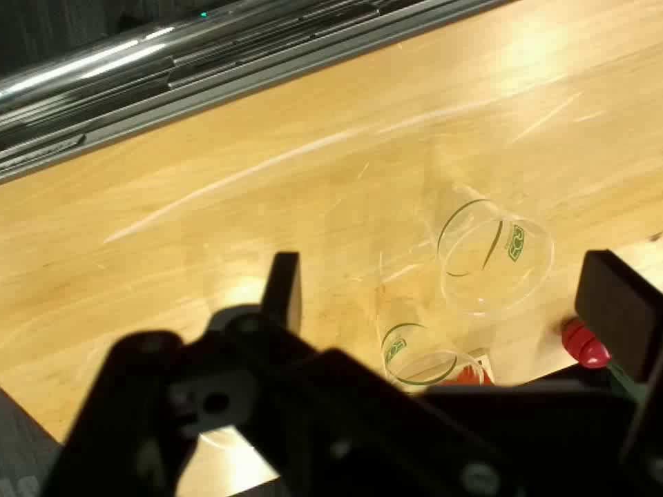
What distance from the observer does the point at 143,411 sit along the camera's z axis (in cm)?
8.8

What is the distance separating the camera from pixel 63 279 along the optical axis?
461 mm

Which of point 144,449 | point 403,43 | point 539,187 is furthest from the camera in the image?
point 539,187

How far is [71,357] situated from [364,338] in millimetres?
286

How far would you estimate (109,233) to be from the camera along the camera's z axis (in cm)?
44.7

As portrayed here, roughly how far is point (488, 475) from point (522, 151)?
0.453 metres

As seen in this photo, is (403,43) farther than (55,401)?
No

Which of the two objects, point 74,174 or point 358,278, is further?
point 358,278

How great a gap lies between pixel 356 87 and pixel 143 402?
370 millimetres

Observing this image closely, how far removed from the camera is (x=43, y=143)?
417 mm

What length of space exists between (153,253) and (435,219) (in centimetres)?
26.3

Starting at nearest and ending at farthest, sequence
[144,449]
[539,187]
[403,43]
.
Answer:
[144,449]
[403,43]
[539,187]

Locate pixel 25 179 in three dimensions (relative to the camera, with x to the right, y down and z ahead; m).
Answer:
(-0.241, -0.054, 0.414)

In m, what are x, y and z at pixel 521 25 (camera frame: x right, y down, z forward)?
(0.159, -0.187, 0.417)

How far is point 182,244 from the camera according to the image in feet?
1.509

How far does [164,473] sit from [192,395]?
28mm

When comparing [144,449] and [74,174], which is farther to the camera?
[74,174]

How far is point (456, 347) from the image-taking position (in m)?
0.569

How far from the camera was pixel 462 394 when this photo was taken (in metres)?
0.095

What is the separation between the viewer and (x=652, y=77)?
0.458 m

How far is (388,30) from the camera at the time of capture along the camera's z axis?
410 mm

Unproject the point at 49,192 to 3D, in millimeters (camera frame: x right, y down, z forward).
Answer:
(-226, -45, 422)

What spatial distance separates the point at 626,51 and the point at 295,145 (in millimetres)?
309
